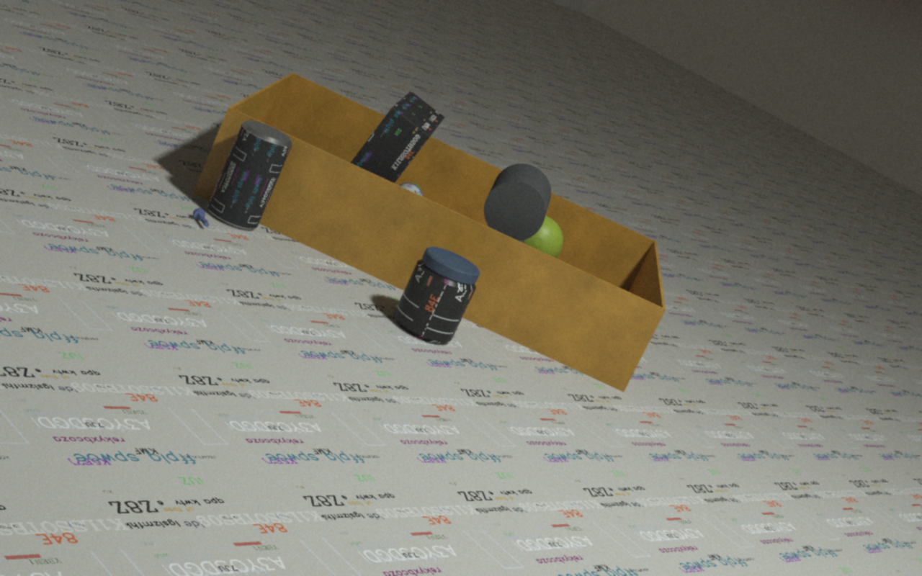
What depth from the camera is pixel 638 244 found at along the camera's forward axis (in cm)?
231.1

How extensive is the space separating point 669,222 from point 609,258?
93.5 cm

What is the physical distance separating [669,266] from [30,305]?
1.597m

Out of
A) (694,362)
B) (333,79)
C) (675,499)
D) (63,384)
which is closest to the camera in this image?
(63,384)

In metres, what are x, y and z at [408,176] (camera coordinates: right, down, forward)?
(-0.080, -0.168, 2.318)

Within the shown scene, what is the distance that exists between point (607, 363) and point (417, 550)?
0.712 meters

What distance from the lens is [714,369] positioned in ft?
7.417

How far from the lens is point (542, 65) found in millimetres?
4818

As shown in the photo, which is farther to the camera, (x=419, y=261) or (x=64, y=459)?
(x=419, y=261)

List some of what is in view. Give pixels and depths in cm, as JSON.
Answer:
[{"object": "mug", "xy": [518, 201], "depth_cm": 194.9}, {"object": "can", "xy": [249, 175], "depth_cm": 186.3}]

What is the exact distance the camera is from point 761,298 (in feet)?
9.503

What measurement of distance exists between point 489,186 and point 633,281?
0.852ft

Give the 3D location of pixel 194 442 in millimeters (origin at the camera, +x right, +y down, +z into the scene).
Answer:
(-223, 129, 1291)

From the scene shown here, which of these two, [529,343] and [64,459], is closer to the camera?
[64,459]

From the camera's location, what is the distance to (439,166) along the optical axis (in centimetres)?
231.0

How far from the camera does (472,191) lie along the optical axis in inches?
91.13

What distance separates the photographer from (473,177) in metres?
2.309

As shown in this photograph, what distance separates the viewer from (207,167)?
76.20 inches
